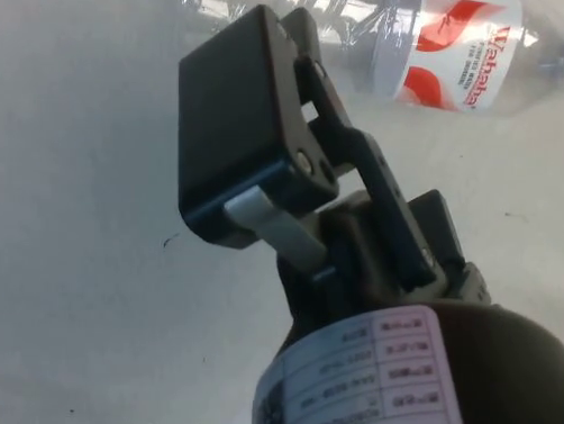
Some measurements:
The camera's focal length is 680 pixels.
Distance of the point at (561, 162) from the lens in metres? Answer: ~0.432 meters
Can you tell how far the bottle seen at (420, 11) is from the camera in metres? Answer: ~0.310 meters
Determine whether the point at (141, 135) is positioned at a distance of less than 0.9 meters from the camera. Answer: Yes
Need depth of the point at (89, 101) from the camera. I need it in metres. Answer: ~0.397 meters
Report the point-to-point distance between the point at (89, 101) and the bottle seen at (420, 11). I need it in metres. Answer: ~0.196 meters
